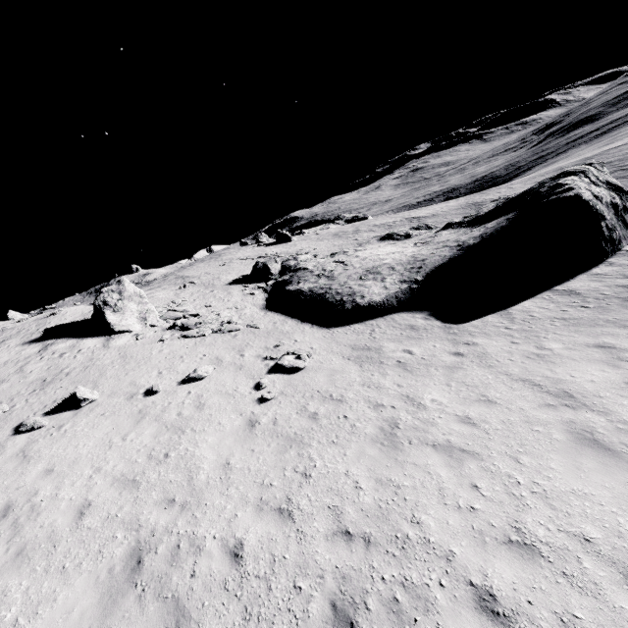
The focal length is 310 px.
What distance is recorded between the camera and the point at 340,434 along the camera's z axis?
8445mm

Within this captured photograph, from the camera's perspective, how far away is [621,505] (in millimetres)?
5098

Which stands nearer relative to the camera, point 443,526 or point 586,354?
point 443,526

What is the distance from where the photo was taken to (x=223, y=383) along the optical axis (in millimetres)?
12484

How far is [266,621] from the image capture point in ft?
15.3

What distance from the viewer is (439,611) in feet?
14.2

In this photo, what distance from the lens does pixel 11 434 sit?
10.6 m

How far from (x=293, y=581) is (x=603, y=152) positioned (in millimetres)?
73537

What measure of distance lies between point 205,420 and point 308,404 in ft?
11.1

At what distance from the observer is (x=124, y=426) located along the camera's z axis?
34.0ft

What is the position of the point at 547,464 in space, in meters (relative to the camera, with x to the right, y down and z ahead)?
(4.57, 2.95, 6.16)

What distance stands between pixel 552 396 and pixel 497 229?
49.2 ft

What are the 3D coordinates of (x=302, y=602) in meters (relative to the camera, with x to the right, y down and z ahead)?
(-0.17, 4.43, 4.81)

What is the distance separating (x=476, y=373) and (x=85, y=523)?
11024mm

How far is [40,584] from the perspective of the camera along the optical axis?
19.1 feet

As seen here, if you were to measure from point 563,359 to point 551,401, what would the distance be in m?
2.62

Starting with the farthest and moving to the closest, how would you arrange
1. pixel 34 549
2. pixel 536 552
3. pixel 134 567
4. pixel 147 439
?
pixel 147 439 → pixel 34 549 → pixel 134 567 → pixel 536 552

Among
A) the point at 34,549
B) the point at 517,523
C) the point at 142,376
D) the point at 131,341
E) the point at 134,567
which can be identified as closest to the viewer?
the point at 517,523

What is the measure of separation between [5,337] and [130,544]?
2096 centimetres

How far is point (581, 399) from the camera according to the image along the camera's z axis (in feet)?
25.4

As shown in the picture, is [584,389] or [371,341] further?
[371,341]

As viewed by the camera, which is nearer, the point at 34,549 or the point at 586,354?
the point at 34,549

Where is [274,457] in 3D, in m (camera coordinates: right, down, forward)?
(-1.02, 3.69, 8.05)
